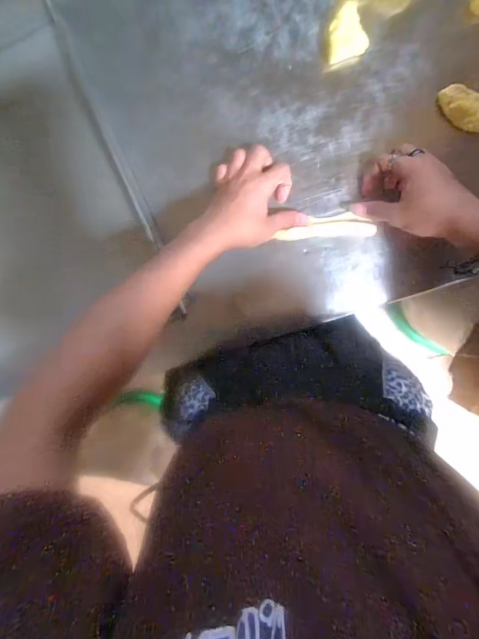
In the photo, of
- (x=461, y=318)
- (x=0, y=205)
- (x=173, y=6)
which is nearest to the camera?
(x=173, y=6)

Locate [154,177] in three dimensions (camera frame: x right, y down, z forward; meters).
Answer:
(-0.120, -0.206, 0.443)

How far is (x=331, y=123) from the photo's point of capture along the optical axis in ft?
1.257

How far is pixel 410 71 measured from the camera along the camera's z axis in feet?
1.218

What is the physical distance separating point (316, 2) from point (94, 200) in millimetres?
385

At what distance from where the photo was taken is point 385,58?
366mm

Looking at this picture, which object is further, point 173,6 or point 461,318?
point 461,318

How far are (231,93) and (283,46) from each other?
8.1 centimetres

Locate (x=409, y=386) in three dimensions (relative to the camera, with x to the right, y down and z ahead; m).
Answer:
(0.183, 0.065, 0.403)

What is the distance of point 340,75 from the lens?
0.365m

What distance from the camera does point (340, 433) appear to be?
0.346m

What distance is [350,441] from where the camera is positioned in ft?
1.119

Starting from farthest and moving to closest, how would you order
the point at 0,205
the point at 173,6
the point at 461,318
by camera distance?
1. the point at 461,318
2. the point at 0,205
3. the point at 173,6

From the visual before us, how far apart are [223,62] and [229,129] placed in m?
0.081

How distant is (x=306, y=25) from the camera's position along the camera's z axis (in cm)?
35.3

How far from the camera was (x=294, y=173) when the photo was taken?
0.397m

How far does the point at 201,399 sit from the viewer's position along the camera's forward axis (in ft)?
1.273

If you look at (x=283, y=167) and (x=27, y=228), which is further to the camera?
(x=27, y=228)

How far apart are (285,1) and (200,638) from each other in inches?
21.54

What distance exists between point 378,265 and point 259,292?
14.7 cm

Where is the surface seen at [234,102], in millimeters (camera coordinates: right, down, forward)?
(-6, -270, 376)

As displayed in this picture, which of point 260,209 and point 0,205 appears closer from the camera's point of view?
point 260,209

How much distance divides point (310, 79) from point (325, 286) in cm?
25.0
